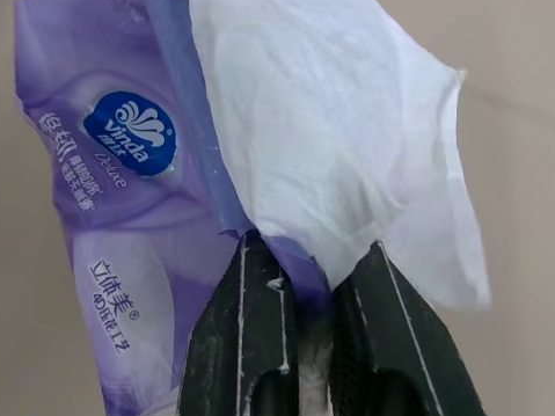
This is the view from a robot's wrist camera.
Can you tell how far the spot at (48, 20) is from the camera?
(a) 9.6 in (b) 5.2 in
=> (b)
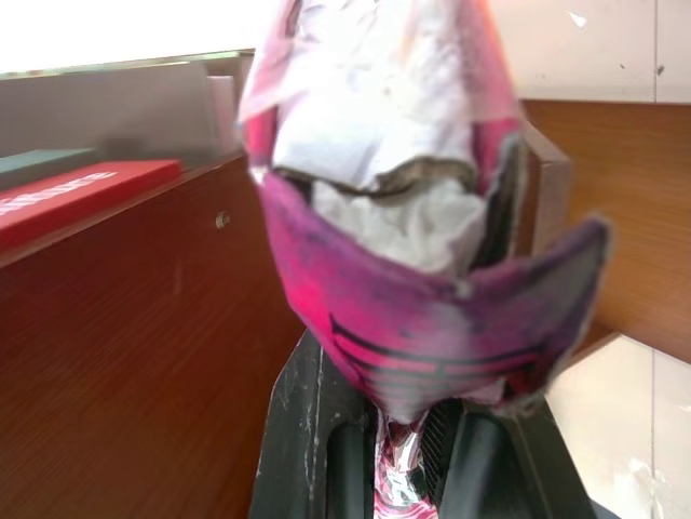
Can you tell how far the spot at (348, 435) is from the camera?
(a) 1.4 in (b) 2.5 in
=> (b)
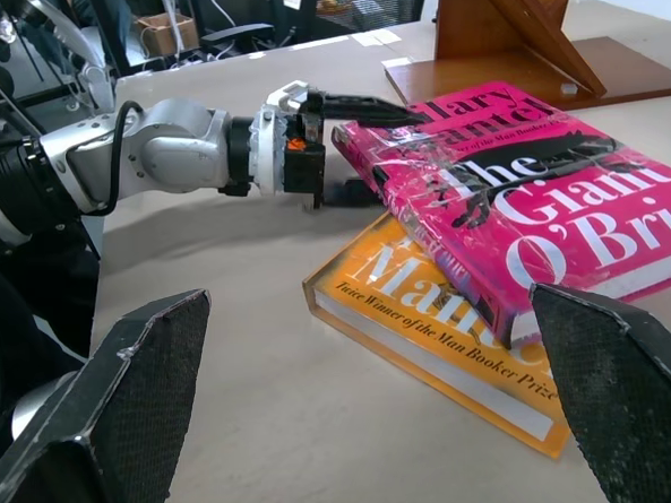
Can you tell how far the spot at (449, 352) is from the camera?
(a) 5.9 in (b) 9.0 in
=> (b)
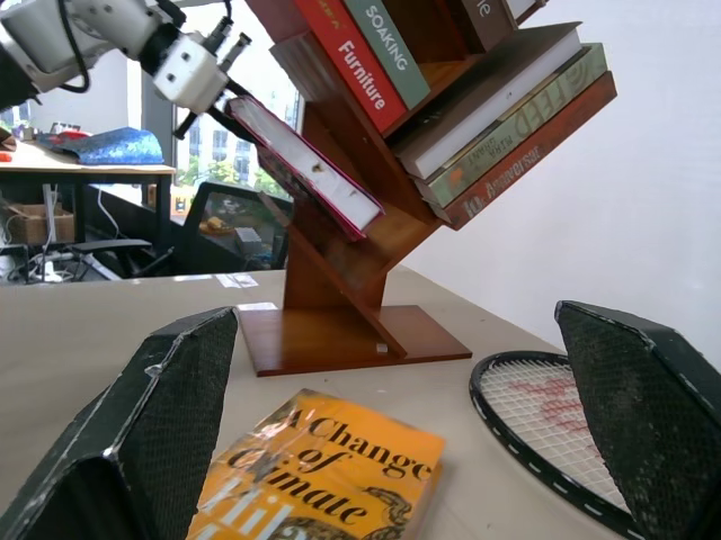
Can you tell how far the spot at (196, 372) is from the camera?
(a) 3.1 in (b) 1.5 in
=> (a)
